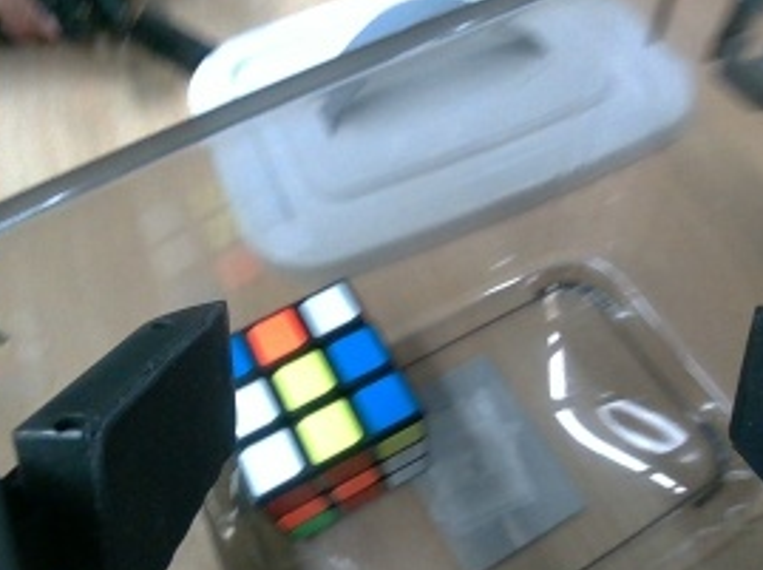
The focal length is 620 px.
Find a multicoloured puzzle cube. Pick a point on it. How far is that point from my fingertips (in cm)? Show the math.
Where the fingertips would meet: pixel (470, 344), depth ≈ 11.2 cm
Multicoloured puzzle cube: pixel (327, 415), depth ≈ 19.2 cm
Forward = object depth − fingertip depth = 19.2 − 11.2 = 8.0 cm
Right of the fingertips ≈ -3.8 cm
Down from the fingertips ≈ 2.7 cm
Total distance = √(forward² + right² + down²) = √(8.0² + (-3.8)² + 2.7²) = 9.3 cm
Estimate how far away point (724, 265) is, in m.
0.27
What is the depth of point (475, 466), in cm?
23.5
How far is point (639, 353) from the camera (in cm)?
25.4
